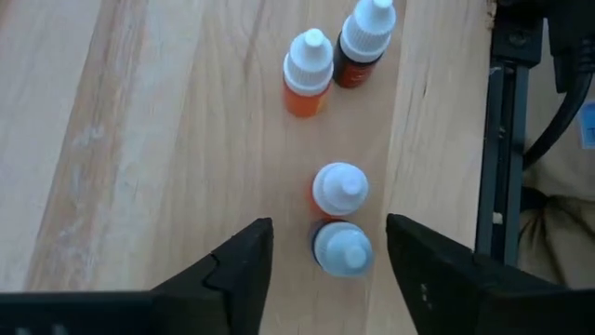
the black frame rails located at column 503, row 140 left/right from fingers ... 3 in to the right
gap fingertips the pale cap located at column 343, row 250 ... 1 in
